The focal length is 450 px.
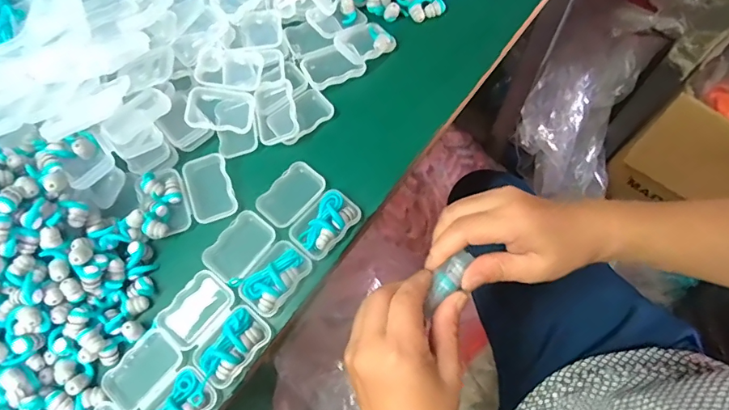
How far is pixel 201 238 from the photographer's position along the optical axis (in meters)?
0.377

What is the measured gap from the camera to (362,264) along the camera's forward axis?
917 millimetres

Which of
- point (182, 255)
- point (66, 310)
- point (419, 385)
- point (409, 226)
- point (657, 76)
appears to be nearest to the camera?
point (419, 385)

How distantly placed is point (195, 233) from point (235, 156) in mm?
73

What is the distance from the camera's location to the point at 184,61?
40.2 centimetres

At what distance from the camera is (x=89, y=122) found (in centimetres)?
35.6

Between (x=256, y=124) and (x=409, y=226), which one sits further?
(x=409, y=226)

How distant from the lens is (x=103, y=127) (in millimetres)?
365

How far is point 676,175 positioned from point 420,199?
1.552ft

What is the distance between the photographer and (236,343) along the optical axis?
1.069 feet

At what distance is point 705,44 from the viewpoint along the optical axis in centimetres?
61.1

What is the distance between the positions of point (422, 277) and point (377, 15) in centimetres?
27.0

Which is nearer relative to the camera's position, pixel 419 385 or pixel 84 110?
pixel 419 385

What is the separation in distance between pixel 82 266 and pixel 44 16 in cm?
20.3

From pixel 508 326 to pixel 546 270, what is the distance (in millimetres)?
214

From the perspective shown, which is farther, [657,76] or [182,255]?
[657,76]

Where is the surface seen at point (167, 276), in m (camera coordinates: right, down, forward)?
(-0.162, 0.059, 0.371)

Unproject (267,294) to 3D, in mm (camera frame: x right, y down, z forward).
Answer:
(-74, 68, 343)

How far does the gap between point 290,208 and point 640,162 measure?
739mm

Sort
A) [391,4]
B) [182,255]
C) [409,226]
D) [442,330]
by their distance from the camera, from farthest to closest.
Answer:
[409,226] > [391,4] > [182,255] > [442,330]

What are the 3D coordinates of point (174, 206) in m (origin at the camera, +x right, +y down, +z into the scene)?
(-0.159, 0.001, 0.378)

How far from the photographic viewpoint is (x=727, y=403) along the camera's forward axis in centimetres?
27.3

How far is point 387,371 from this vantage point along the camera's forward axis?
266mm
